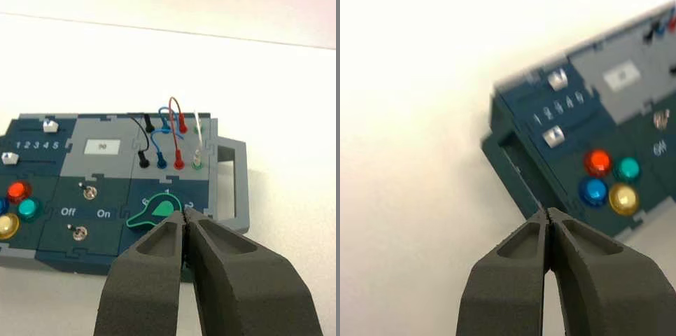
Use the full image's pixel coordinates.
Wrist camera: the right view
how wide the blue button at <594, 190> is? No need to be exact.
0.03 meters
